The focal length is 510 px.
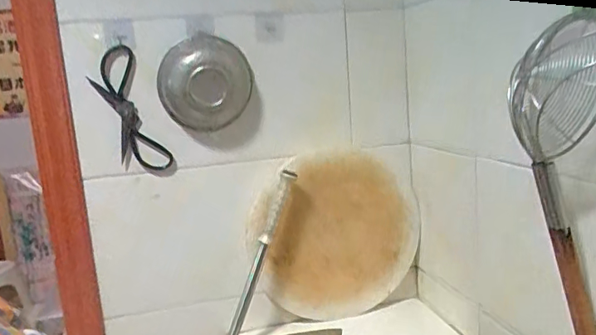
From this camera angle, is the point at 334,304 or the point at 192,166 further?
the point at 334,304

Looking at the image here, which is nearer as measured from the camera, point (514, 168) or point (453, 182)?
point (514, 168)

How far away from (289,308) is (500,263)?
465 mm

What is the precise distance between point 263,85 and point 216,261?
388 mm

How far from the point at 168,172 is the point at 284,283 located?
1.136 feet

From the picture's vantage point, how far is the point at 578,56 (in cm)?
63.9

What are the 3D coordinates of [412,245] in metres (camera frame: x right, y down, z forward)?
(0.254, 0.175, 1.144)

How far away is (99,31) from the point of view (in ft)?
2.980

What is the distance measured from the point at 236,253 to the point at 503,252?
22.01 inches

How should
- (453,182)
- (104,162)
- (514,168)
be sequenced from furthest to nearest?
(453,182) > (104,162) > (514,168)

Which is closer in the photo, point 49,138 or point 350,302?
point 49,138

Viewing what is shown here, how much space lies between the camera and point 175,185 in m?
1.035

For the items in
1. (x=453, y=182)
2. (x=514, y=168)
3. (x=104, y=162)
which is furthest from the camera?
(x=453, y=182)

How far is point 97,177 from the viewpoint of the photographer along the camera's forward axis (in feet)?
3.256

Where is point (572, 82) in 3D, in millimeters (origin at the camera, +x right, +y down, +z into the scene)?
(339, -105, 634)

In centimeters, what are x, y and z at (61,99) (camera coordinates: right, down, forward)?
(-41.9, -12.1, 90.8)

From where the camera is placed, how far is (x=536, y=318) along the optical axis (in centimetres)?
102.5

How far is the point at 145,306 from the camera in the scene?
1139 millimetres

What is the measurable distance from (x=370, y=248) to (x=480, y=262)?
0.815ft

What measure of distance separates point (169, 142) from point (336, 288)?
0.487 meters

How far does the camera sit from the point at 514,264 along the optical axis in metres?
1.051

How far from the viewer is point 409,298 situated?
1.294 meters

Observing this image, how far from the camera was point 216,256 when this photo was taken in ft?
3.597
